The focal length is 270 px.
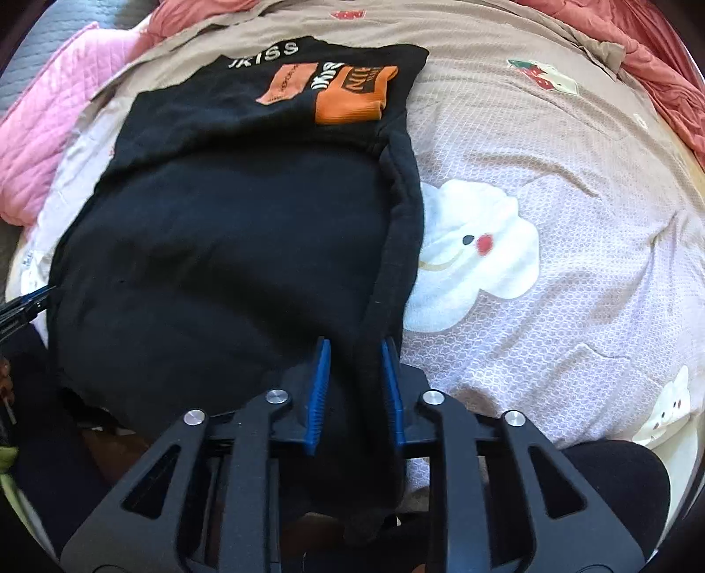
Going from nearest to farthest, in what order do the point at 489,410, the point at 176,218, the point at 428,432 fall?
the point at 428,432, the point at 489,410, the point at 176,218

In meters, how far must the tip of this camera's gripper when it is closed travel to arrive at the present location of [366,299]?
0.029

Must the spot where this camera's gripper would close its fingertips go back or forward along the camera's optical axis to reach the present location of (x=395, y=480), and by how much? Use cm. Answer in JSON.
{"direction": "back", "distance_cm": 2.1}

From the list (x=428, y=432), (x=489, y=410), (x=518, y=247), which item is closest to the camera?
(x=428, y=432)

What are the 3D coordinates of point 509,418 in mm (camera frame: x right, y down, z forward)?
(48, 42, 65)

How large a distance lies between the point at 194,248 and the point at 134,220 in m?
0.091

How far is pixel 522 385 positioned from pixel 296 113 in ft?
0.738

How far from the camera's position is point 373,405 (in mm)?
116

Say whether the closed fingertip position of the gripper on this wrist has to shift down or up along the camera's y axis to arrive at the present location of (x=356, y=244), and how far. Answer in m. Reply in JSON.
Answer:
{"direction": "up", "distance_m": 0.056}

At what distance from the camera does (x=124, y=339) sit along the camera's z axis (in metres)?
0.148

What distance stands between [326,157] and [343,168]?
17mm

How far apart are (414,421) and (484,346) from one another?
72mm

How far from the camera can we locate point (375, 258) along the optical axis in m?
0.144

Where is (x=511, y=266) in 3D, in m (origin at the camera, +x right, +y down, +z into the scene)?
(0.089, -0.008, 0.132)

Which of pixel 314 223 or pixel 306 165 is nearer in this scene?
pixel 314 223

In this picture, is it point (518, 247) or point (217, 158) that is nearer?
point (518, 247)

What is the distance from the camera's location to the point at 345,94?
0.179 m

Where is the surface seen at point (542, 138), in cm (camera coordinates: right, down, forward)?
(16.7, -12.5, 16.9)

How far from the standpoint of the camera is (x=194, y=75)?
0.252 m

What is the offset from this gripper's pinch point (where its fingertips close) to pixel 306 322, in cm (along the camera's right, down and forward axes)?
(-2.4, -1.5, 0.4)

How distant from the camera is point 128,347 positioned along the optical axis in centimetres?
14.6

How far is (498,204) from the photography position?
5.94 inches

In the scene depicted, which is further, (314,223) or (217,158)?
(217,158)

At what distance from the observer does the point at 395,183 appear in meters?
0.158

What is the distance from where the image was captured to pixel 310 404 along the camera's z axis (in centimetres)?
7.8
